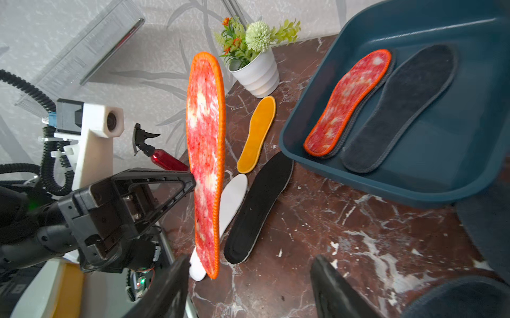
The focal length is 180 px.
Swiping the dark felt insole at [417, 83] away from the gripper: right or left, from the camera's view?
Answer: right
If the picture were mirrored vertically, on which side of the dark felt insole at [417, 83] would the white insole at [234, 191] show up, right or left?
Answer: left
